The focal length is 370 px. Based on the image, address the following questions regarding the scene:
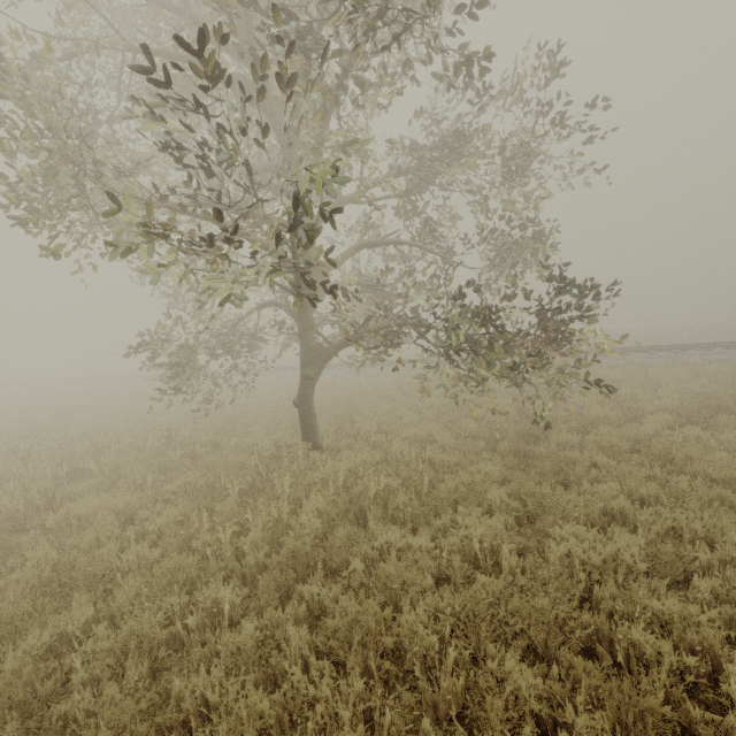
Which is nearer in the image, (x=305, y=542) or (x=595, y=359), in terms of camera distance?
(x=305, y=542)

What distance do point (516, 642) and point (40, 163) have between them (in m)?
8.85

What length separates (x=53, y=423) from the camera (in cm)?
1472

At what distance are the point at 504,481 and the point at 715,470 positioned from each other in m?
3.41

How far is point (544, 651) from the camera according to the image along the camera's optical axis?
355 centimetres

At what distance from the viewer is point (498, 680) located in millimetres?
3105

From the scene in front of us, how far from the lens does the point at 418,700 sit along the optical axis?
3.28 meters

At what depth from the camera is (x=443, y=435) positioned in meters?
8.62

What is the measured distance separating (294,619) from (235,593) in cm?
78

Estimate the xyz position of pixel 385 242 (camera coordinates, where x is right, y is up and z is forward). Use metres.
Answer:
(0.44, 3.11, 9.09)

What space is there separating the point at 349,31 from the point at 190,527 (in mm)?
7206

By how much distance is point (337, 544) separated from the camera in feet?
16.3

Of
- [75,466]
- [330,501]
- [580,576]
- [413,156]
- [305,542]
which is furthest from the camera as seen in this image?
[75,466]

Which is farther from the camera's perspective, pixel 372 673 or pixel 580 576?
pixel 580 576

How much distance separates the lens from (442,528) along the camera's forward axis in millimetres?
5598

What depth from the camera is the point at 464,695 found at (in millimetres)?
3232

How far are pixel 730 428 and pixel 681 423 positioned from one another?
1203mm

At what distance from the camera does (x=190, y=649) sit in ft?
13.2

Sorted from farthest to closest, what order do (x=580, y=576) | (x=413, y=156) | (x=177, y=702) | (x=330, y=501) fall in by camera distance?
(x=413, y=156)
(x=330, y=501)
(x=580, y=576)
(x=177, y=702)

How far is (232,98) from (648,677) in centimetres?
1590

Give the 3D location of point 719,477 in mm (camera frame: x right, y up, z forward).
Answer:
(5765, -1802, 6039)

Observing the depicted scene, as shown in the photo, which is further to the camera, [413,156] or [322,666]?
[413,156]

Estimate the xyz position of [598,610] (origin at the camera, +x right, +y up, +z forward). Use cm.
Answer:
(252, -264, 402)
